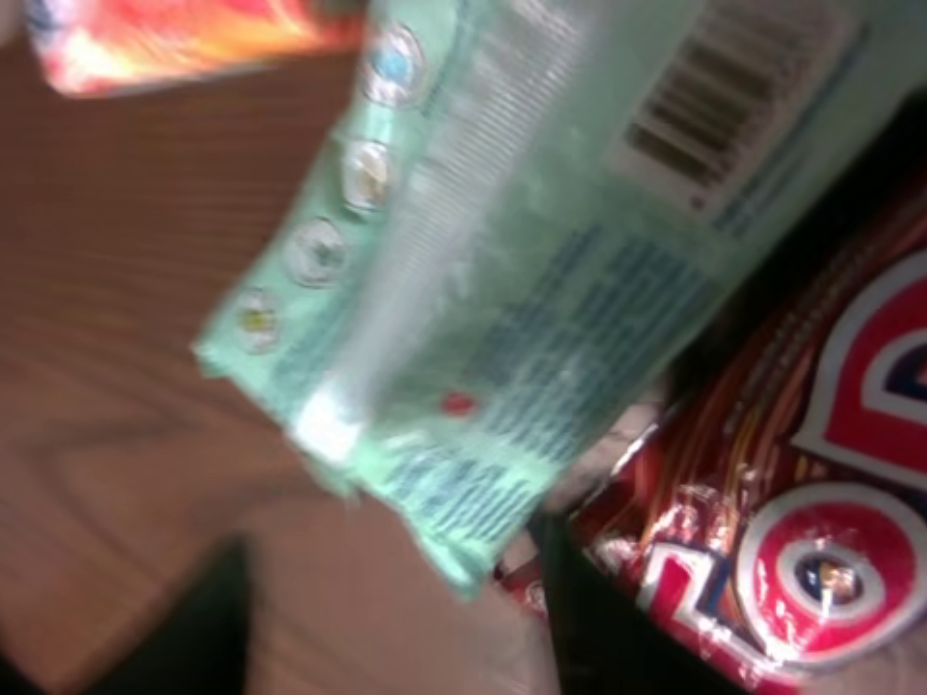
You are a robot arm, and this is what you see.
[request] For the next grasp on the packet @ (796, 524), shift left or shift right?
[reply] right
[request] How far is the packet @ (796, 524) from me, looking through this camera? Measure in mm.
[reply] 88
